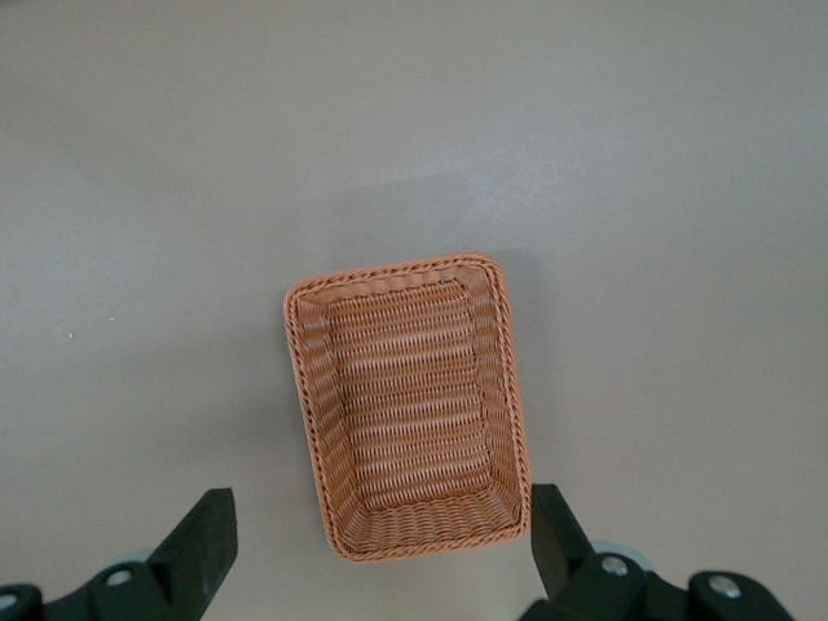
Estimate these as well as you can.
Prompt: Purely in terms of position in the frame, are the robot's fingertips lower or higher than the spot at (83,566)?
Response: Higher.

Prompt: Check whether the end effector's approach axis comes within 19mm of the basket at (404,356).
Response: No.

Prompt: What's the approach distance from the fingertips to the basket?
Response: Around 440mm.

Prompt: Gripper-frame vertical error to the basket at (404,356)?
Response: Down by 44mm.

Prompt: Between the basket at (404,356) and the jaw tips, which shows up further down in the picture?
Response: The jaw tips.

